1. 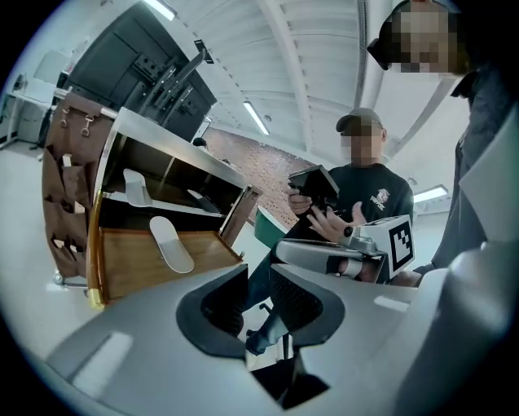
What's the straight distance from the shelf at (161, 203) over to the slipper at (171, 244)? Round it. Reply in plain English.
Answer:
21 cm
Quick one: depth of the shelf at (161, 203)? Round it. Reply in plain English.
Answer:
Maybe 51 cm.
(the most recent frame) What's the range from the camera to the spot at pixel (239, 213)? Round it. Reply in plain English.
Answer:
Somewhere near 99 cm.
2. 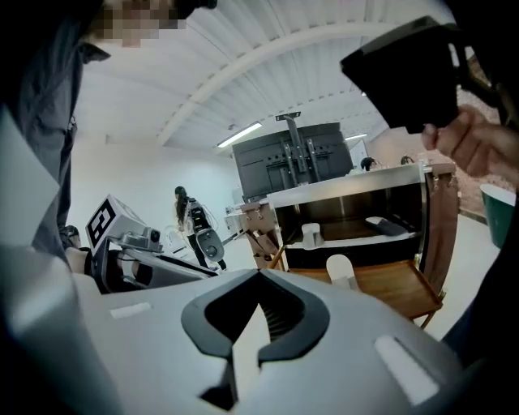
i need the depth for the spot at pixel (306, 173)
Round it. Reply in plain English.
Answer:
I'd say 114 cm.
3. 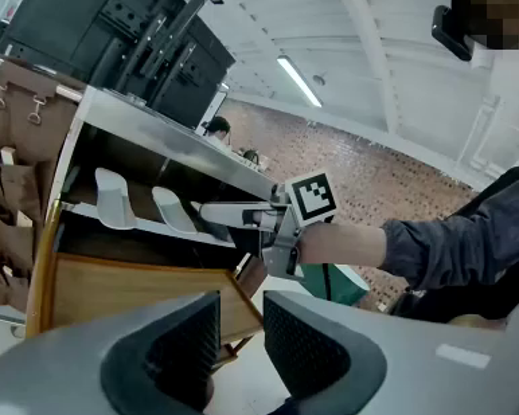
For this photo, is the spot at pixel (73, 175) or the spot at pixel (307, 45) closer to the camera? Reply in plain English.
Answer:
The spot at pixel (73, 175) is closest.
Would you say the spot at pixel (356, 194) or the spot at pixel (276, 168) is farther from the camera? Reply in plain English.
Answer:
The more distant is the spot at pixel (276, 168).
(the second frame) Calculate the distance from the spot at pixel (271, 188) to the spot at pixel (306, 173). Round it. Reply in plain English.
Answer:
Just about 39 cm.
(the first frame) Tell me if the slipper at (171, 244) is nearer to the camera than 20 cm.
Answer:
no
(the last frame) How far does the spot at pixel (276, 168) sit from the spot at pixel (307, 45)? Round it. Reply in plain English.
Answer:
The distance is about 223 cm.
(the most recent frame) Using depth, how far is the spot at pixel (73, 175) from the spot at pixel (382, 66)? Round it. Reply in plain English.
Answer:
That's roughly 289 cm.
